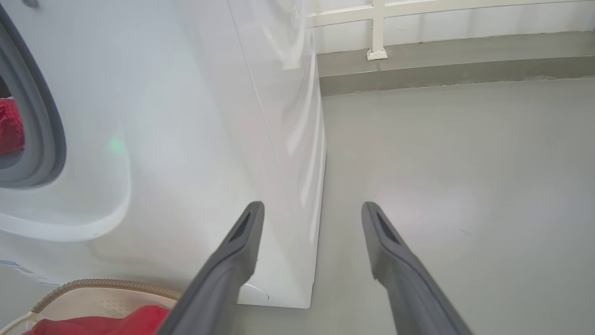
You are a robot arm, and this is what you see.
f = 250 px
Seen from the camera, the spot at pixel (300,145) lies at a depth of 33 cm.
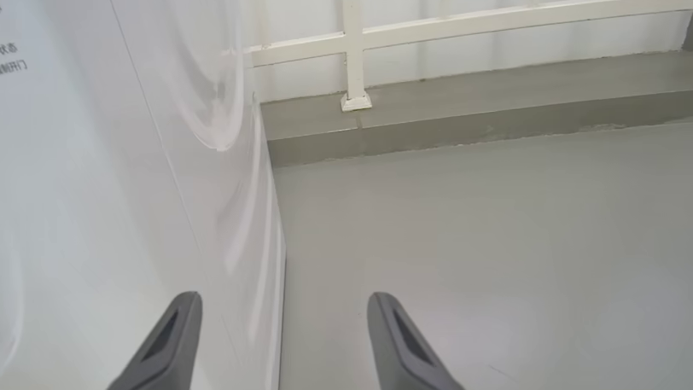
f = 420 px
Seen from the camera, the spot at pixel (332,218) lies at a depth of 81 cm.
